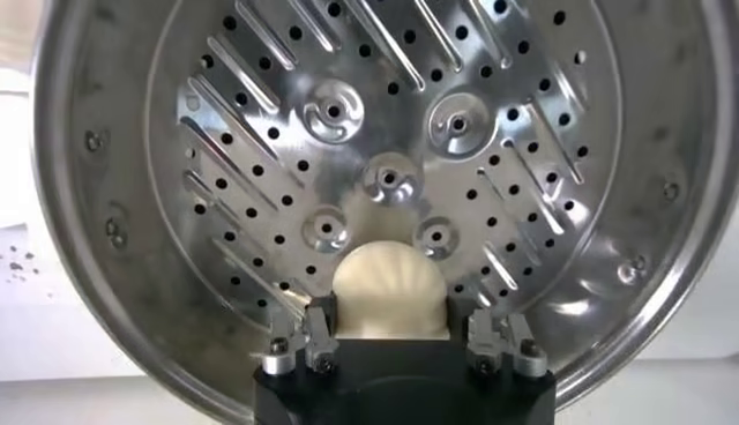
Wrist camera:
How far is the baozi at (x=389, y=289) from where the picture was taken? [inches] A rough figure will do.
8 inches
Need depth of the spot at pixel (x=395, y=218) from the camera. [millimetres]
244 millimetres
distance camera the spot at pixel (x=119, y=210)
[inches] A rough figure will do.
7 inches
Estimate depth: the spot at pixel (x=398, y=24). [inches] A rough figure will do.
8 inches
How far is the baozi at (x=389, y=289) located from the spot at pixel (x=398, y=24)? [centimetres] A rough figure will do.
14 centimetres
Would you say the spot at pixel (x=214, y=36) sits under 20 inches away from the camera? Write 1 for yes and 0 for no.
1
